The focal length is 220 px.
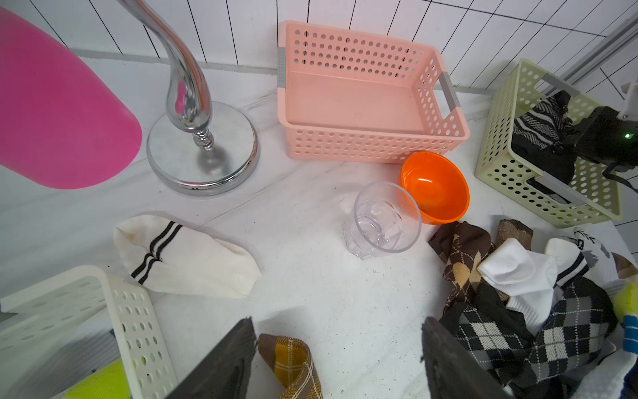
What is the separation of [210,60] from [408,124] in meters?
0.398

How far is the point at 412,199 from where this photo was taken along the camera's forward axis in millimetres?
271

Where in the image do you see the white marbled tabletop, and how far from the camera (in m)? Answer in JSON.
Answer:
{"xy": [327, 293], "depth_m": 0.295}

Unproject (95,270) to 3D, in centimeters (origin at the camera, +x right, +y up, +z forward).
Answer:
(-19.4, -5.4, 18.5)

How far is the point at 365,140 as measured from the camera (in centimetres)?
32.6

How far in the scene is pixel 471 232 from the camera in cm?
33.1

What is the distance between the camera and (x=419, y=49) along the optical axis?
1.395 ft

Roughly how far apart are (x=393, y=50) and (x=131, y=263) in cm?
51.0

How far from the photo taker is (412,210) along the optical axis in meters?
0.272

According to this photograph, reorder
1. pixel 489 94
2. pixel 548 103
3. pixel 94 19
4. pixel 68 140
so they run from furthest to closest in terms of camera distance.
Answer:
1. pixel 489 94
2. pixel 548 103
3. pixel 94 19
4. pixel 68 140

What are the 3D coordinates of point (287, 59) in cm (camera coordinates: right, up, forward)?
(-7.7, 23.9, 40.5)

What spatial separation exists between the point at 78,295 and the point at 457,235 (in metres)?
0.434

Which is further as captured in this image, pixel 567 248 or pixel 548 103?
pixel 548 103

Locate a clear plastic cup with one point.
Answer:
[381, 220]

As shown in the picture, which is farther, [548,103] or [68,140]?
[548,103]

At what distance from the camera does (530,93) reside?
0.514 meters

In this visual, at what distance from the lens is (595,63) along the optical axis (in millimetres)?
522

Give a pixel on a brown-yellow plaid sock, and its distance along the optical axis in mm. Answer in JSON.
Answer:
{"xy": [293, 362], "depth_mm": 231}

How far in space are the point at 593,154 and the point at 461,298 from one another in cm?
31.8

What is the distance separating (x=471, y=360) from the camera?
0.230ft

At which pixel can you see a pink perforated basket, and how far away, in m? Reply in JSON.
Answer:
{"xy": [362, 144], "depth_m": 0.336}

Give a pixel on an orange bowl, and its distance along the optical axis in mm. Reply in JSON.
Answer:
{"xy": [437, 188], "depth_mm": 369}
